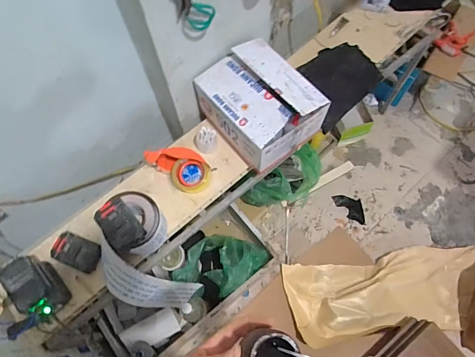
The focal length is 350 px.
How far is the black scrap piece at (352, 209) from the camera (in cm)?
147.1
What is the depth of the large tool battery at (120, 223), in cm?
80.1
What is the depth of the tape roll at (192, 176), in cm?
93.9
